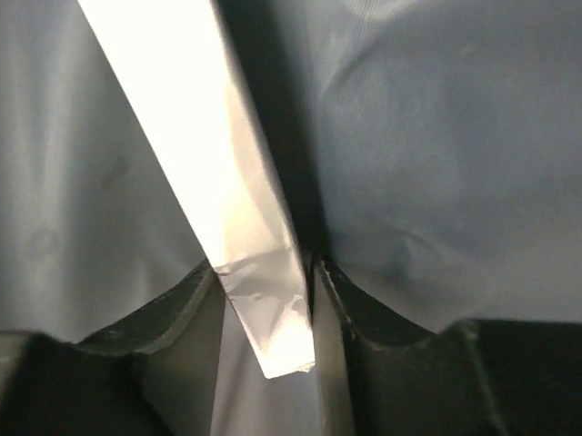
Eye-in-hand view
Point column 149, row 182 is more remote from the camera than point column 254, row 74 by 0.022 meters.
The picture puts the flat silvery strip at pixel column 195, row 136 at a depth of 0.099 meters.
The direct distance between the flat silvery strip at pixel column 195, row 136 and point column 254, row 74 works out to 0.024 meters.
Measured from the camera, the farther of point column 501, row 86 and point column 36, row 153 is point column 36, row 153.
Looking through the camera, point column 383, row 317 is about 0.086 meters away.
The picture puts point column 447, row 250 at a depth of 0.114 meters.
